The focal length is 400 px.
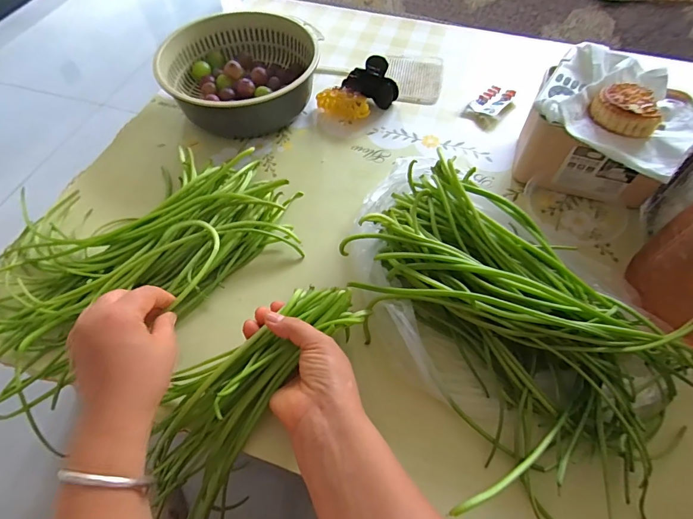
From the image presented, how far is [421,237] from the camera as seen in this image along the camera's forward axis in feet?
1.283

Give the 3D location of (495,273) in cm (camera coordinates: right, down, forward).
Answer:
(13.6, 1.3, 36.5)

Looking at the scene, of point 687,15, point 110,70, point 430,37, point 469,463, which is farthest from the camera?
point 110,70

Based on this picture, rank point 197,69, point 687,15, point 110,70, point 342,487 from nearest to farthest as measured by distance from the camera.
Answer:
point 342,487 < point 197,69 < point 687,15 < point 110,70

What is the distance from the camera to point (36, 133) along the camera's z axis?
133.8cm

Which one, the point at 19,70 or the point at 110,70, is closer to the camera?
the point at 19,70

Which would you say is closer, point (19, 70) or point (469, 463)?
point (469, 463)

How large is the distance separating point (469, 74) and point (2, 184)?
4.645 ft

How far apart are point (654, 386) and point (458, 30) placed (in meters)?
0.684

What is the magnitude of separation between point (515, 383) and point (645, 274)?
0.176 meters

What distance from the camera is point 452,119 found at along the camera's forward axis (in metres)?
0.603

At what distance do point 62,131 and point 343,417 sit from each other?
1.512m

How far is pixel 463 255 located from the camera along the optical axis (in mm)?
379

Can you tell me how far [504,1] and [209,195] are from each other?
100.6 cm

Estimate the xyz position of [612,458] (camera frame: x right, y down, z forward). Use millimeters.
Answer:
(226, 169, 339)

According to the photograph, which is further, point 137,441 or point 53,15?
point 53,15

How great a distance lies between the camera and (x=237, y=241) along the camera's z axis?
44.6cm

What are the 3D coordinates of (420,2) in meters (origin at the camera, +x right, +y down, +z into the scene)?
(0.204, -0.714, 1.109)

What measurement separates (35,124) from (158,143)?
45.30 inches

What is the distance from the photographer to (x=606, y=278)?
410 millimetres

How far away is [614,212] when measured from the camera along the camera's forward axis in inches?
18.78

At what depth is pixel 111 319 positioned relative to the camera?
0.996 ft

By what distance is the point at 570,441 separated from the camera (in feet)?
1.122
